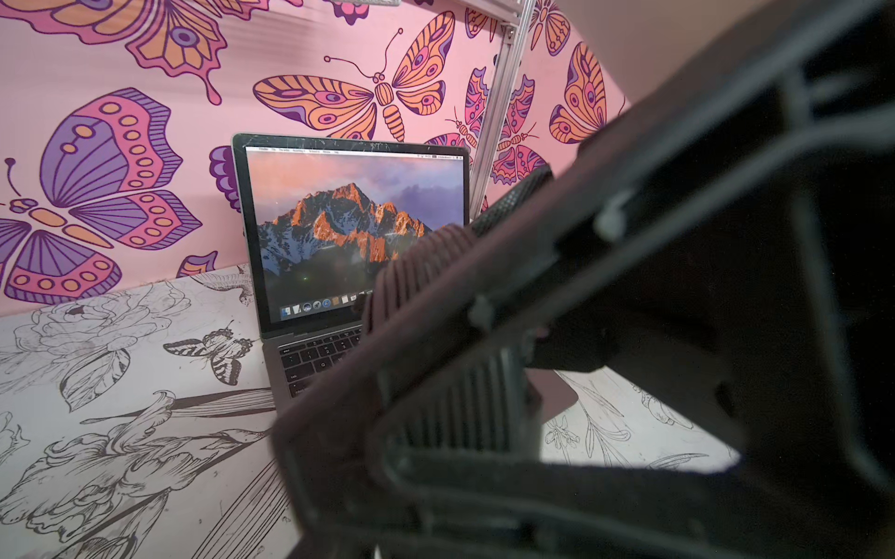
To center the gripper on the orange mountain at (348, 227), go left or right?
That's left.
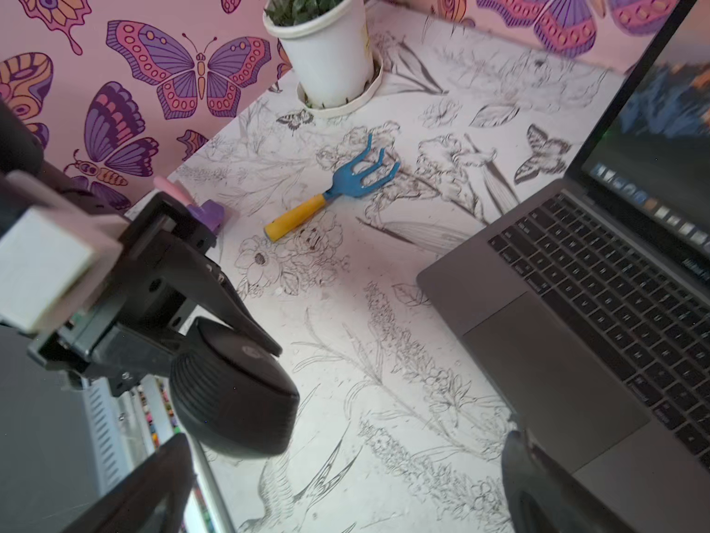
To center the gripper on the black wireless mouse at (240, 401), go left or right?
That's left.
